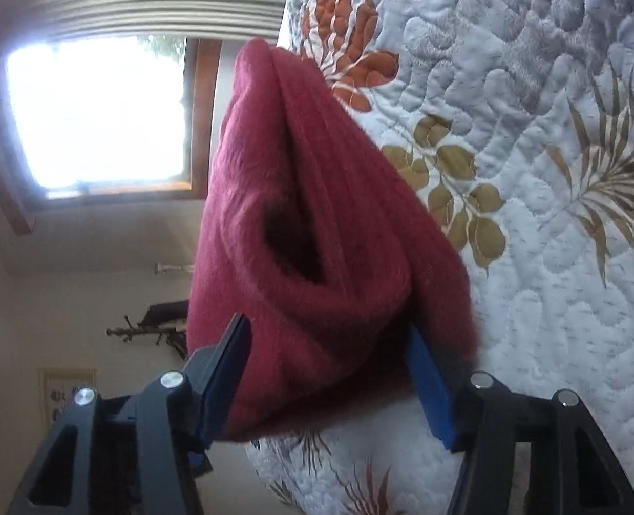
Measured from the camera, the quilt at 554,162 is 0.110 meters away.
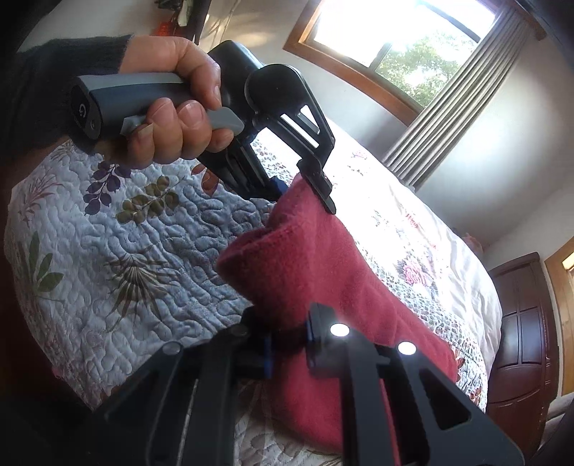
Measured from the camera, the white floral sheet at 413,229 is 0.865 meters away.
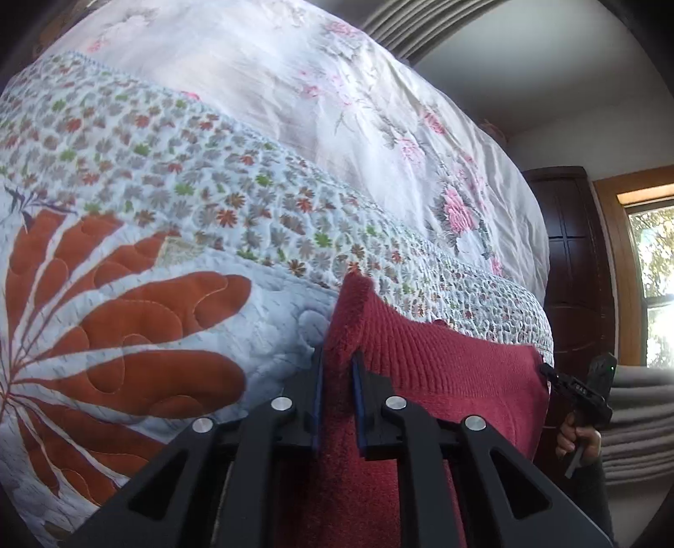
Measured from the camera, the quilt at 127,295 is 0.075 meters away.
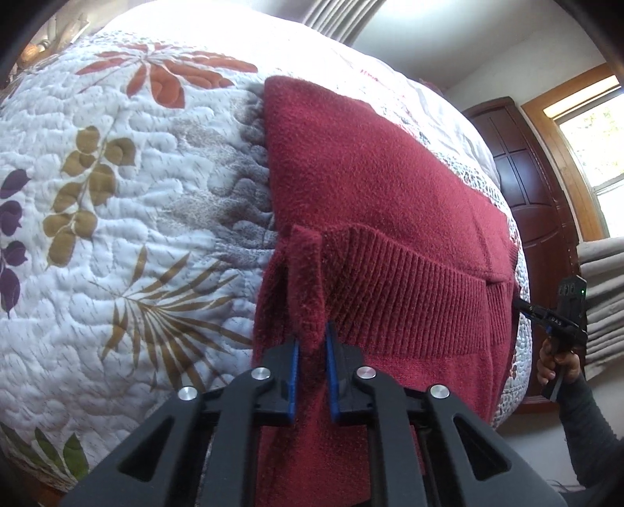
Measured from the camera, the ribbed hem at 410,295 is 0.151 meters away.
